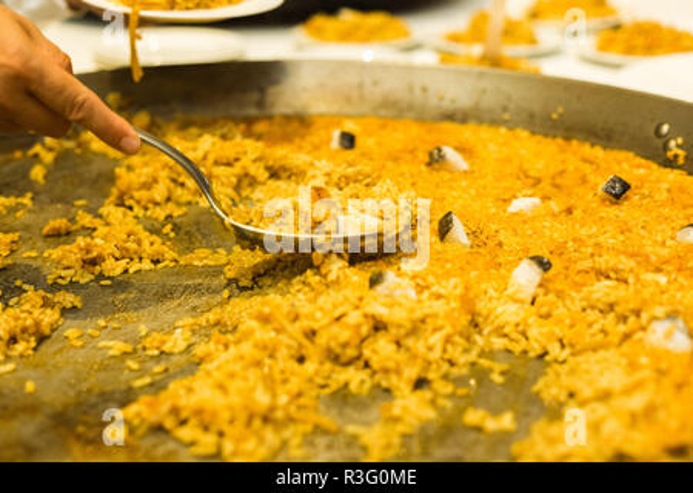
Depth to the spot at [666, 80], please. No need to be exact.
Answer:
113 centimeters.
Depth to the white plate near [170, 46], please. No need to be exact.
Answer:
129 centimeters.
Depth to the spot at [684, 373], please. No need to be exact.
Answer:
66 centimeters.
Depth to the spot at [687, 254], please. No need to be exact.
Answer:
79 centimeters.
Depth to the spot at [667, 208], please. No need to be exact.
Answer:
87 centimeters.
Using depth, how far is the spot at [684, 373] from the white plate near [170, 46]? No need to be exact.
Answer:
88 centimeters.
